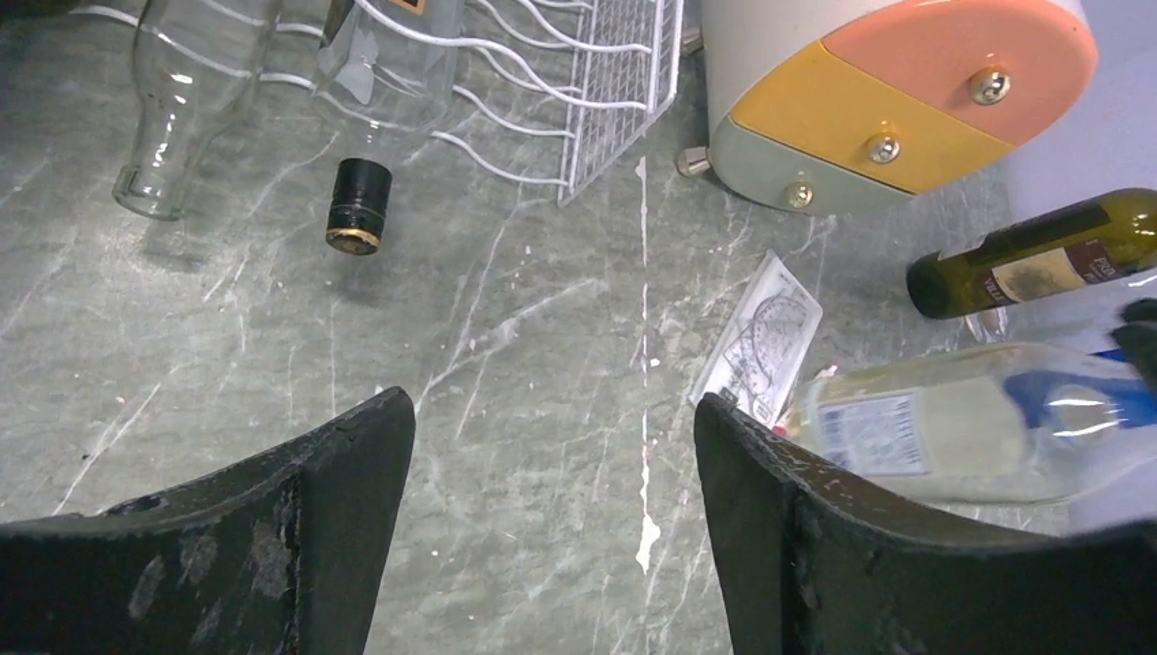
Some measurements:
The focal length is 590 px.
What depth direction, closer to the camera or farther from it, takes the small white packet to the black cap @ (363, 178)?
=> closer
The black cap @ (363, 178) doesn't move. Which way, right or left, does the black-capped bottle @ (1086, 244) need to travel in the image to reach it?
=> left
Along the camera's axes, how far is it from the small white packet @ (749, 374) to the black-capped bottle @ (1086, 244) in each of left/right, up/down and forward/back?
=> 0.290 metres to the right, 0.110 metres up, 0.003 metres forward
Is the black cap @ (363, 178) narrow enough to fit between gripper fingers that open to 0.04 metres?
=> yes
Answer up or down. In the frame, which way is the small white packet from the black cap @ (363, 178)?
=> down
